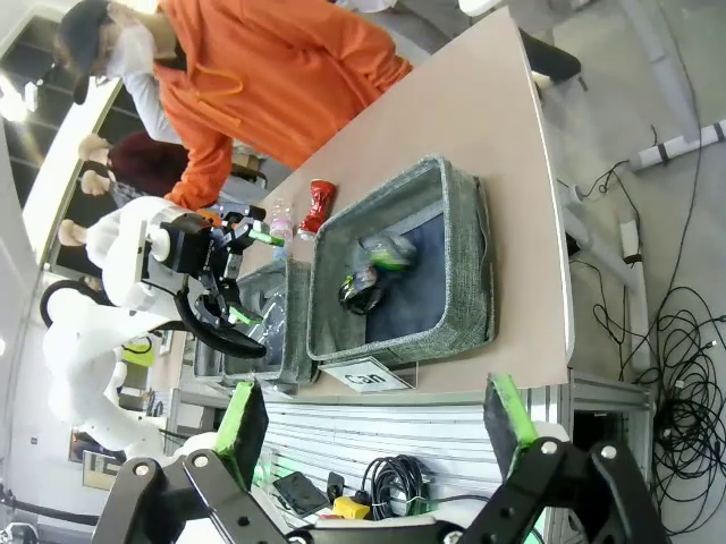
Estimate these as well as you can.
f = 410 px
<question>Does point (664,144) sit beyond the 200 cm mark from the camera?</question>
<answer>no</answer>
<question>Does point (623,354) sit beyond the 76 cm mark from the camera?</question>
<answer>yes</answer>
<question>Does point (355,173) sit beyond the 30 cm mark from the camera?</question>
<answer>yes</answer>
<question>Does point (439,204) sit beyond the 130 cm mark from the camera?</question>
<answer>no</answer>
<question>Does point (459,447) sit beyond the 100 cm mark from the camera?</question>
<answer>no</answer>
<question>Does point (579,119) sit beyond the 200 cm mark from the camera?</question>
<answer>no</answer>
